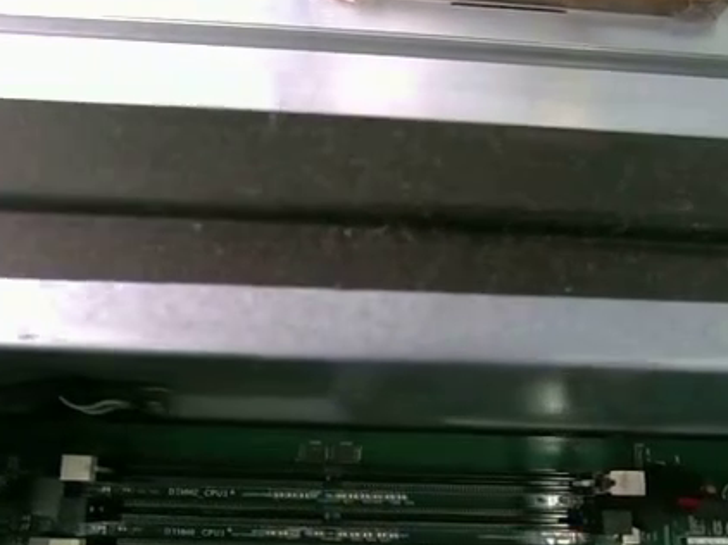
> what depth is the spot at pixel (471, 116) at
Maybe 9.9 in.
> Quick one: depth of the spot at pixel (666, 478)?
I'd say 7.0 in.
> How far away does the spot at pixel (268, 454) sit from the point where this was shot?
Its depth is about 7.4 in.
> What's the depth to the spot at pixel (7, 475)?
Somewhere near 7.2 in.
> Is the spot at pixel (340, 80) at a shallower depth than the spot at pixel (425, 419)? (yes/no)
No.
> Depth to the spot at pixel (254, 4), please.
It's about 10.2 in away.
